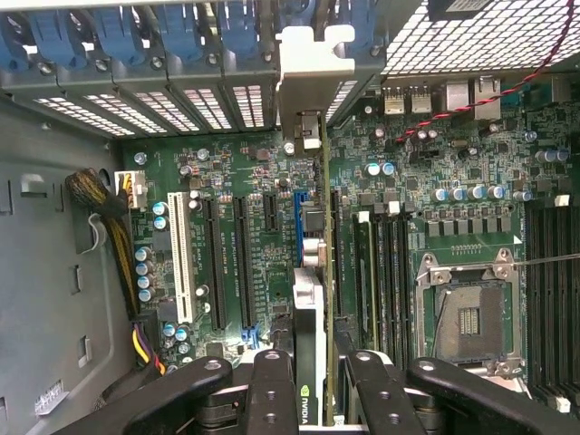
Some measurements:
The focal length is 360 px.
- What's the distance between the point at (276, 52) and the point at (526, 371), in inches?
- 11.0 inches.
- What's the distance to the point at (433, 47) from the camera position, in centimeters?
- 17.3 centimeters.
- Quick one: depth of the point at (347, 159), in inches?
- 9.7 inches.
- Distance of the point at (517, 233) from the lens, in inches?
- 10.0 inches.
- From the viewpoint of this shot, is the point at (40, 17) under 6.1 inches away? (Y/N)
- Y.
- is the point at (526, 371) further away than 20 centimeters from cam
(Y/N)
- Y.
